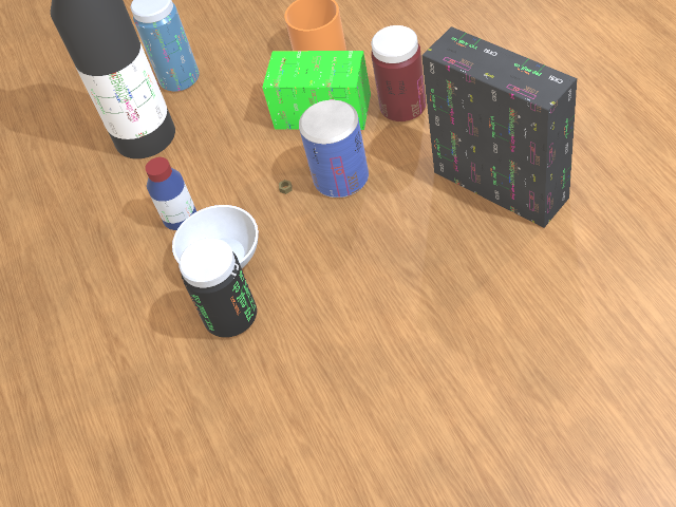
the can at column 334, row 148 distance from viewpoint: 1.15m
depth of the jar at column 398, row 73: 1.22m
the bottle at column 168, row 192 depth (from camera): 1.18m
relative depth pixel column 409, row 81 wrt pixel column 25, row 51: -0.28m
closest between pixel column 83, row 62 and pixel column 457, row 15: Pixel column 83, row 62
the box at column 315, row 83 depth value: 1.24m
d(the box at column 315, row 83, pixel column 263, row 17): 0.28m
